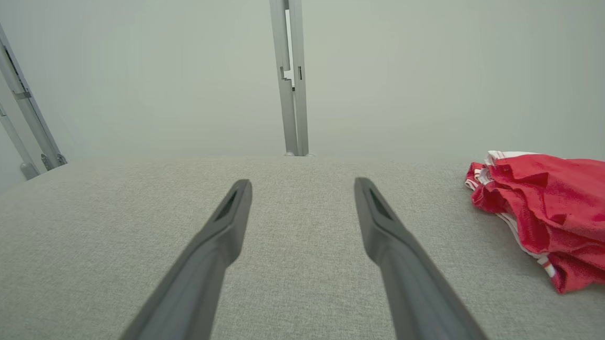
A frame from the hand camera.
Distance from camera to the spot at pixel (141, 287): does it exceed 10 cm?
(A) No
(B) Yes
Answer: (B)
